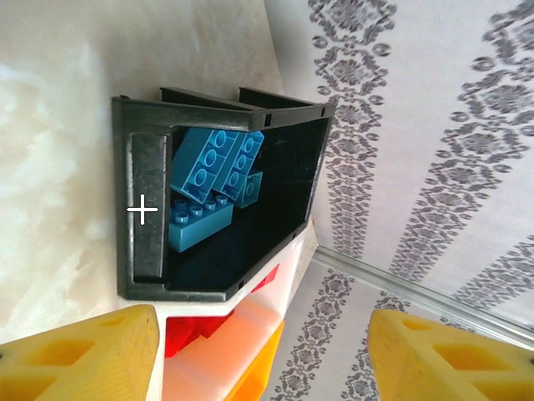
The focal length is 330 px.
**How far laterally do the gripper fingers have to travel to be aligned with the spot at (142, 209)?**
Left 6.6 centimetres.

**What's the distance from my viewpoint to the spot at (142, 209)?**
17.7 centimetres.

